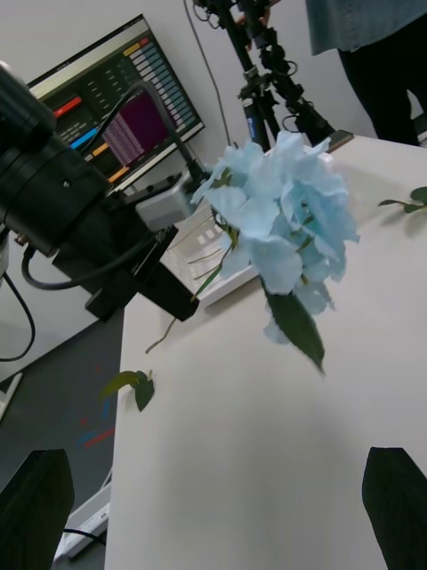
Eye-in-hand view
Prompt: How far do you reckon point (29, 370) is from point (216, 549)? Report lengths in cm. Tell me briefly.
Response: The vector from point (29, 370) to point (216, 549) has a length of 303.3 cm.

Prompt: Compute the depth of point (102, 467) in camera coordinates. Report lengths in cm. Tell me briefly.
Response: In this image, the depth of point (102, 467) is roughly 163.0 cm.

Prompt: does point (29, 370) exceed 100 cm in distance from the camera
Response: yes

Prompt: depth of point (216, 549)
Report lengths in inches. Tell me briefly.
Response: The distance from the camera to point (216, 549) is 13.6 in.

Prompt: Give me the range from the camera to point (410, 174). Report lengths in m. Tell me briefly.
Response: The distance between the lens and point (410, 174) is 0.618 m.

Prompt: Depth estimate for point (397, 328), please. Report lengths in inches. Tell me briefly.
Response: Measured from the camera, point (397, 328) is 16.2 in away.

